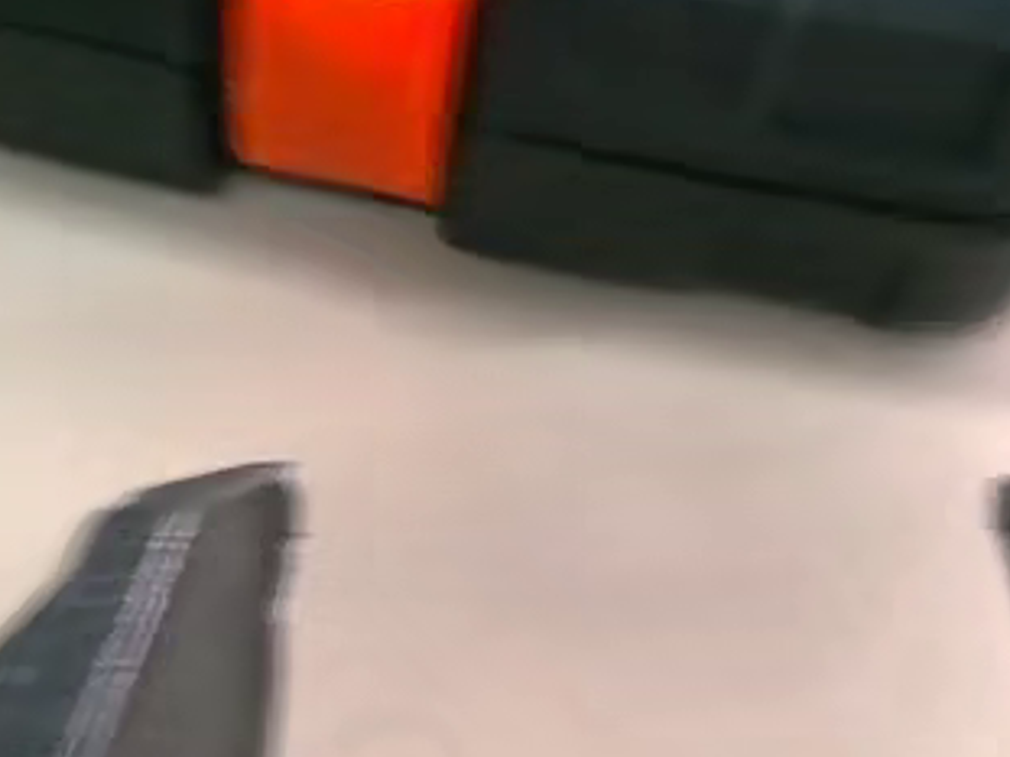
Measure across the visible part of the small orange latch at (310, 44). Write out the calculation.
True span ≈ 3.2 cm
Opposite edges: (225, 29), (461, 72)
Span in pixels = √((461 − 225)² + (72 − 29)²) = 240 px
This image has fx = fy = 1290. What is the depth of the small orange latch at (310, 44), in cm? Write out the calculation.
Distance = focal length × true span / span in pixels = 1290 × 3.2 / 240 = 17.2 cm
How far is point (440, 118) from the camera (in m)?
0.177
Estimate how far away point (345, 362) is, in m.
0.183
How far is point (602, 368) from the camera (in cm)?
19.3
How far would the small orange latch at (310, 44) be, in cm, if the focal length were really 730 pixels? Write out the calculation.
Distance = focal length × true span / span in pixels = 730 × 3.2 / 240 = 9.7 cm
